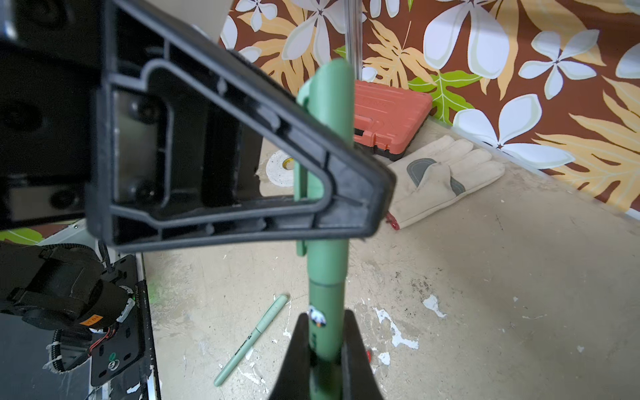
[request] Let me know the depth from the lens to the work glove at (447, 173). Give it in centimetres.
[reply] Close to 43.2 centimetres.
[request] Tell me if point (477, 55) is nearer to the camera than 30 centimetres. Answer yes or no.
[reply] no
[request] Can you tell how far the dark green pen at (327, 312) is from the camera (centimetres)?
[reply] About 6.9 centimetres from the camera.
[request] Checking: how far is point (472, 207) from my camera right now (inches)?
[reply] I'd say 15.9 inches.
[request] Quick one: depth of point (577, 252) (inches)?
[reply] Around 13.2 inches.
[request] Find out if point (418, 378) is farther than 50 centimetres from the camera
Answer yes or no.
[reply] no
